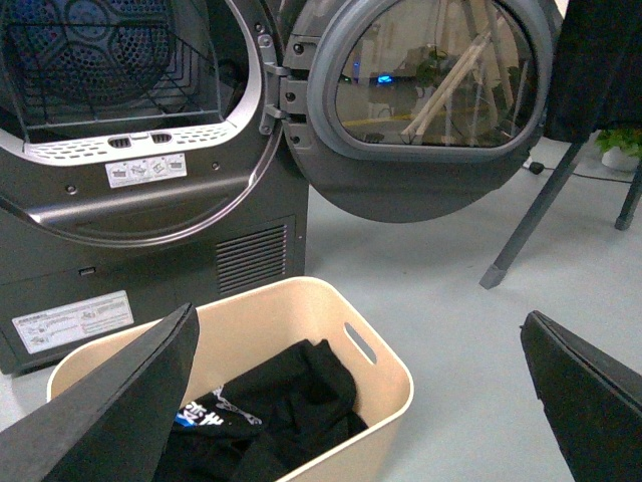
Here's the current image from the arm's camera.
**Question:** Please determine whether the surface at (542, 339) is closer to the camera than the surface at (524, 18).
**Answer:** yes

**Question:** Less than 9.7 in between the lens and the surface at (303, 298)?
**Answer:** no

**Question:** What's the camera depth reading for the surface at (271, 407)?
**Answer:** 22.0 in

